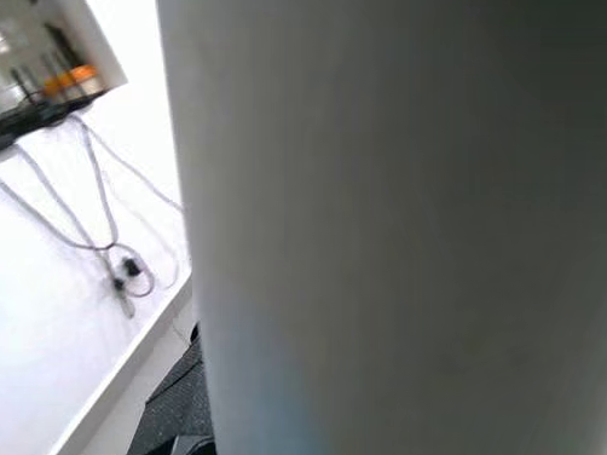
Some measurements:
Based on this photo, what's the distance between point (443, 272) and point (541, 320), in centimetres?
1.1
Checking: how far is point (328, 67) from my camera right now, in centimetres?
3.8
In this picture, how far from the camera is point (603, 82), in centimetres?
3.7
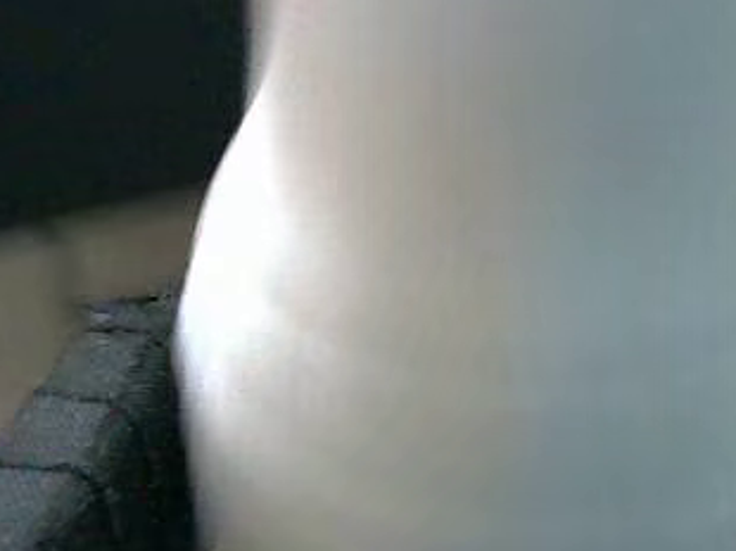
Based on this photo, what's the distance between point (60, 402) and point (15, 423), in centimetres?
0.3
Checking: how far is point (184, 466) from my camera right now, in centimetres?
7.7
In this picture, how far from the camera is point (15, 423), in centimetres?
7.4
